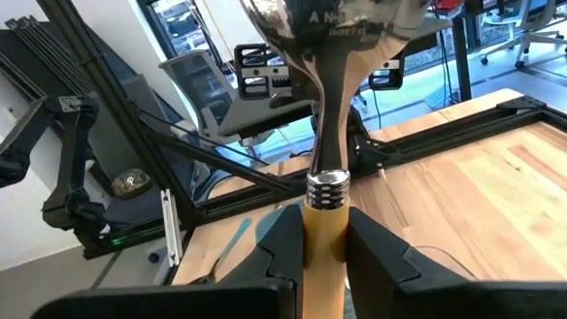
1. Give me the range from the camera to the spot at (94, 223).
72.7 centimetres
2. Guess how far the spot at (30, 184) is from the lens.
254.6 centimetres
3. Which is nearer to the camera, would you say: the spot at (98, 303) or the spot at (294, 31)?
the spot at (98, 303)
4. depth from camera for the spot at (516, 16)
265.3 centimetres
